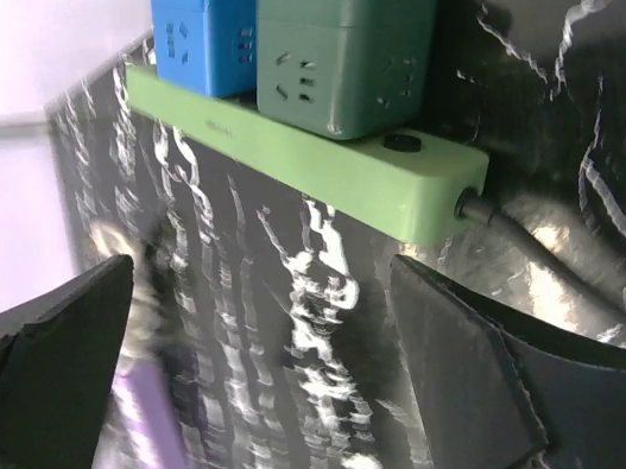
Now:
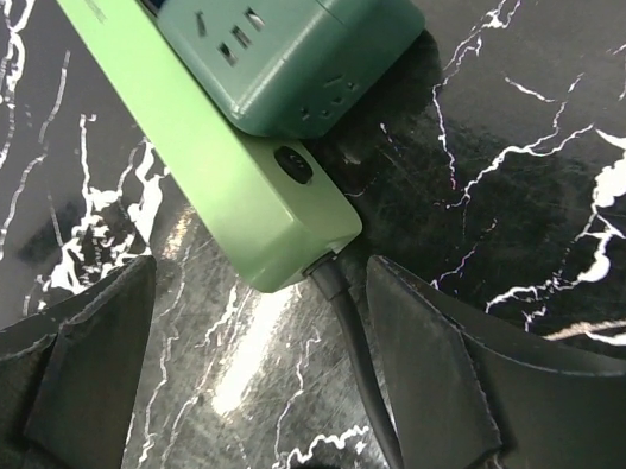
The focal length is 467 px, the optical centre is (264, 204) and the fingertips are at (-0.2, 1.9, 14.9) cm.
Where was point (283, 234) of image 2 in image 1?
[416, 192]
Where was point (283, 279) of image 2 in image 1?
[440, 227]
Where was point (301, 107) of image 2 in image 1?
[377, 99]
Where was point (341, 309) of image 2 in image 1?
[507, 228]
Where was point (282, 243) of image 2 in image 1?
[420, 199]
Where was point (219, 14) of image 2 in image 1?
[288, 79]
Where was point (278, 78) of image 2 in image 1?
[345, 90]
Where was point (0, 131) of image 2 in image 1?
[217, 259]
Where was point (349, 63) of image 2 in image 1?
[391, 48]
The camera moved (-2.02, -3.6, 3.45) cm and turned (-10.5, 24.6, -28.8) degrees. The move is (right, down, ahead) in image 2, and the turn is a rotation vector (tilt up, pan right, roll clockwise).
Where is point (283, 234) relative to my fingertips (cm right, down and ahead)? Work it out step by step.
Match in image 1: (416, 192)
Lens distortion: small
Without the rotation = (416, 192) rotated by (10.5, -24.6, 28.8) degrees = (227, 134)
Shift in y = 134 - 234 = -100 px
Pixels from centre = 134 - 204 = -70 px
Depth = (focal length · move down - pixels from centre · move ahead) / shift = (467 · (-3.6) - (-70) · 3.45) / (-100) = (-1681.2 - (-241.5)) / (-100) = -1439.7 / (-100) = 14.4 cm
Right of the camera = (x - centre x) · depth / focal length = (283 - 264) · 14.4 / 467 = 0.6 cm
Down from the camera = (y - centre y) · depth / focal length = (234 - 204) · 14.4 / 467 = 0.9 cm
Offset = (right, down, depth) - fingertips = (0.6, 0.9, 14.4) - (-0.2, 1.9, 14.9) = (0.8, -1.0, -0.5) cm
Would closing now pinch that exact spot? maybe
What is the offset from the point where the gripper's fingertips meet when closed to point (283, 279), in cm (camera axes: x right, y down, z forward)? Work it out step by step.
Match in image 1: (440, 227)
Lens distortion: small
Without the rotation = (440, 227) rotated by (10.5, -24.6, 28.8) degrees = (229, 173)
Shift in y = 173 - 279 = -106 px
Pixels from centre = 173 - 204 = -31 px
Depth = (focal length · move down - pixels from centre · move ahead) / shift = (467 · (-3.6) - (-31) · 3.45) / (-106) = (-1681.2 - (-106.95)) / (-106) = -1574.25 / (-106) = 14.9 cm
Right of the camera = (x - centre x) · depth / focal length = (283 - 264) · 14.9 / 467 = 0.6 cm
Down from the camera = (y - centre y) · depth / focal length = (279 - 204) · 14.9 / 467 = 2.4 cm
Offset = (right, down, depth) - fingertips = (0.6, 2.4, 14.9) - (-0.2, 1.9, 14.9) = (0.8, 0.5, 0.0) cm
Would closing now pinch that exact spot? yes
